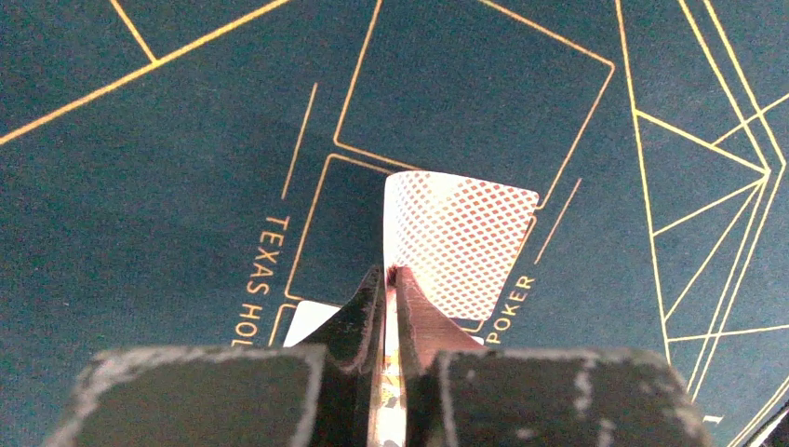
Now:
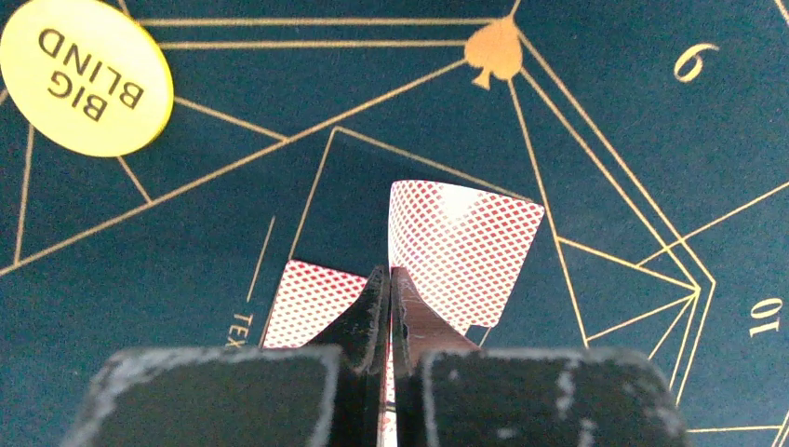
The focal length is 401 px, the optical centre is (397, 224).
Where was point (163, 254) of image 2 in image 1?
[174, 137]
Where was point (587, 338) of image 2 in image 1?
[654, 233]
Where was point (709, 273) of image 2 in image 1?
[781, 153]
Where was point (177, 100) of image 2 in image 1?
out of view
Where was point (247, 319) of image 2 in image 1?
[283, 223]
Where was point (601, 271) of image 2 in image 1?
[676, 152]
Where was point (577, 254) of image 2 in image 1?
[654, 132]
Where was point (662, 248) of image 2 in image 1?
[740, 123]
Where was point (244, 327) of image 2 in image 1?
[278, 233]
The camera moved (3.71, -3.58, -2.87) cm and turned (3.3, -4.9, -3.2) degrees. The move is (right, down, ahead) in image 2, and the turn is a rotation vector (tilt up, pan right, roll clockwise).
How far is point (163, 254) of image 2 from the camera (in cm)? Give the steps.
In image 1: (174, 137)
Lens distortion: small
Corrected for the turn = (174, 137) rotated by (-3.3, 4.9, 3.2) degrees = (223, 153)
Parallax in y = 153 - 254 = -101 px
Pixels from centre = 153 - 224 = -71 px
Depth = (focal length * move down - pixels from centre * move ahead) / parallax = (401 * (-3.58) - (-71) * (-2.87)) / (-101) = (-1435.58 - 203.77) / (-101) = -1639.35 / (-101) = 16.2 cm
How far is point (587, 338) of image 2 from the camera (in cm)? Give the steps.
In image 1: (654, 233)
Lens distortion: small
Corrected for the turn = (654, 233) rotated by (-3.3, 4.9, 3.2) degrees = (705, 274)
Parallax in x = 705 - 587 = 118 px
Pixels from centre = 705 - 397 = 308 px
Depth = (focal length * move right - pixels from centre * move ahead) / parallax = (401 * 3.71 - 308 * (-2.87)) / 118 = (1487.71 - (-883.96)) / 118 = 2371.67 / 118 = 20.1 cm
